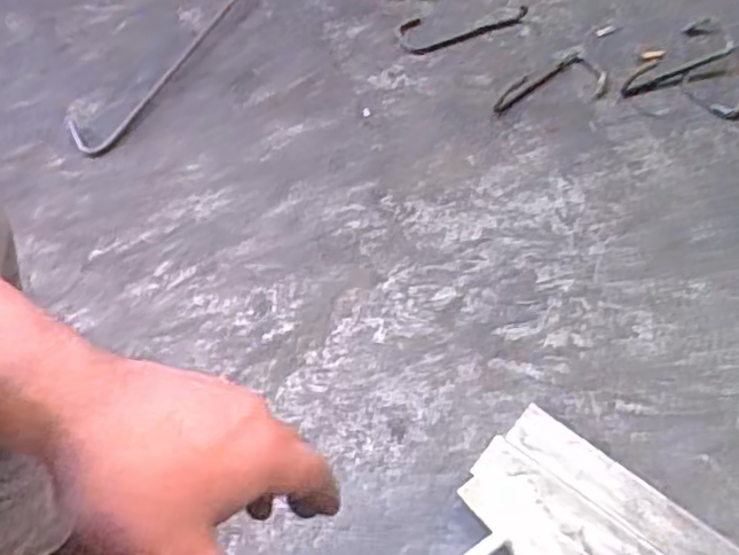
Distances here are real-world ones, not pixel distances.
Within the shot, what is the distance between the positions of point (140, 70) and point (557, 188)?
572mm

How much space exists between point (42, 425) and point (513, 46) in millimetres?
891

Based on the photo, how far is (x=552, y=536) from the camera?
71.9 cm

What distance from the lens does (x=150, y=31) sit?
1.060 metres

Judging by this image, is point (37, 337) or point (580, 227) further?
point (580, 227)

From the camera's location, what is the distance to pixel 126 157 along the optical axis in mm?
950

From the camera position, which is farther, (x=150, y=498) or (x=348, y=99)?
(x=348, y=99)

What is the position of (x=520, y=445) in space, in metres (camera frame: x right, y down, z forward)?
(0.153, 0.170, 0.770)

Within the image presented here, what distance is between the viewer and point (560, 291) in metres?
0.861

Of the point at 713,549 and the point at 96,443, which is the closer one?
the point at 96,443

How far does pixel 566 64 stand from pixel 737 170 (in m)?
0.254

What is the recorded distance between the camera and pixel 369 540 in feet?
2.381

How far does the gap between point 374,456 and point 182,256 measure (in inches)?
12.99

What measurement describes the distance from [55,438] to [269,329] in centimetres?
55.2

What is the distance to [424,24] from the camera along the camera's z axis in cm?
104.9

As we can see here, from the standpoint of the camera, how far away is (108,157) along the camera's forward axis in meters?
0.947

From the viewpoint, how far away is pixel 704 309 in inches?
33.25

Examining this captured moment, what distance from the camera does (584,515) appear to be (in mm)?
728

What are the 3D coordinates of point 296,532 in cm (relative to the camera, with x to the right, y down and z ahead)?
(-7.2, 24.9, 74.3)

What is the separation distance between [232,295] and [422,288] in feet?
0.712

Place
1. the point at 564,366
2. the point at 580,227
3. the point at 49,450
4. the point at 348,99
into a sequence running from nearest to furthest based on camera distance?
the point at 49,450 → the point at 564,366 → the point at 580,227 → the point at 348,99

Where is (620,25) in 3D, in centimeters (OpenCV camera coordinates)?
(34.3, -34.4, 104.2)

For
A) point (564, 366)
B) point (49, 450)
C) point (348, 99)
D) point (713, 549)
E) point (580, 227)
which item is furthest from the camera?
point (348, 99)
